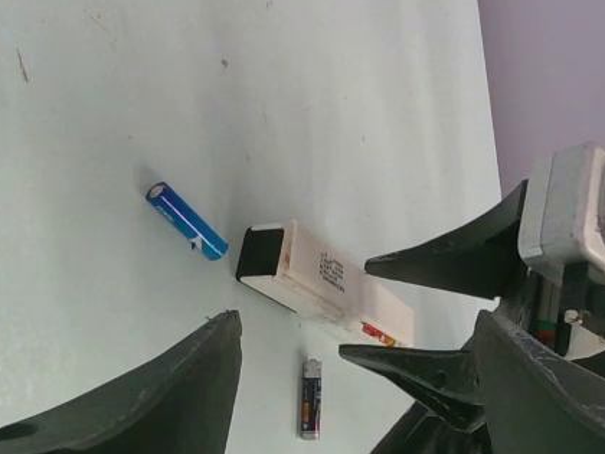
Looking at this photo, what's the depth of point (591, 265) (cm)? 16.6cm
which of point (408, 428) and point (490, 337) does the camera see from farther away point (408, 428)
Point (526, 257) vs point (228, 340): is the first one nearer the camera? no
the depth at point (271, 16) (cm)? 32.6cm
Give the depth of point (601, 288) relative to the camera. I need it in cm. 16.9cm
